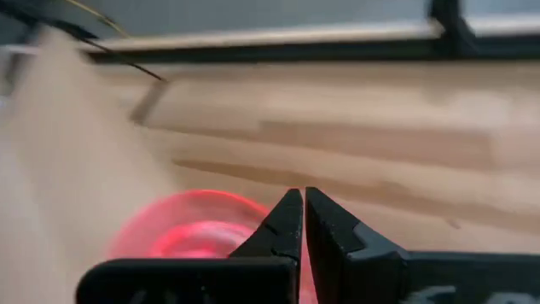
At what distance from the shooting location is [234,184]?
32.8 cm

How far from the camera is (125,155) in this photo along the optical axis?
19.8cm

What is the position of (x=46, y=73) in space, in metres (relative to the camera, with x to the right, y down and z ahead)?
(-0.205, -0.072, 0.256)

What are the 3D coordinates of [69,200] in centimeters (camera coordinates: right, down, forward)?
(-15.3, 3.7, 21.2)

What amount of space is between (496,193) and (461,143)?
4.8 cm

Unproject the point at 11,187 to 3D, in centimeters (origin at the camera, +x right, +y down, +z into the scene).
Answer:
(-22.8, 3.1, 24.6)

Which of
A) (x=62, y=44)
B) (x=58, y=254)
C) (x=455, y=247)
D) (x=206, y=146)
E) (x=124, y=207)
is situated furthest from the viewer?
(x=206, y=146)

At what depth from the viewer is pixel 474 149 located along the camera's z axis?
236 millimetres

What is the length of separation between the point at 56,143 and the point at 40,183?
1.39 inches

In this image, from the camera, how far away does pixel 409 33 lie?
0.854 feet

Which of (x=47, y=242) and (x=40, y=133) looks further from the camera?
(x=40, y=133)

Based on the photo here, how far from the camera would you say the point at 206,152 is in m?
0.352

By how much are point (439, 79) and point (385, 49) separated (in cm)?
5.8

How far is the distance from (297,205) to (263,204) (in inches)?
8.85

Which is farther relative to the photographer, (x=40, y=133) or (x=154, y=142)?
(x=154, y=142)

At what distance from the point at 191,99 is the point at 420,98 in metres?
0.276

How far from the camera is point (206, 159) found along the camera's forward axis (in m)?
0.350

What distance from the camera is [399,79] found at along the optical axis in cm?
27.0

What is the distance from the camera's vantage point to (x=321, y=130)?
0.967 feet

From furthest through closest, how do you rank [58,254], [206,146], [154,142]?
1. [154,142]
2. [206,146]
3. [58,254]

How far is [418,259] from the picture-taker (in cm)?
3.5

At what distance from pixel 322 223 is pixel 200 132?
308mm

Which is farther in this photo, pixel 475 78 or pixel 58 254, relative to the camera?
pixel 475 78
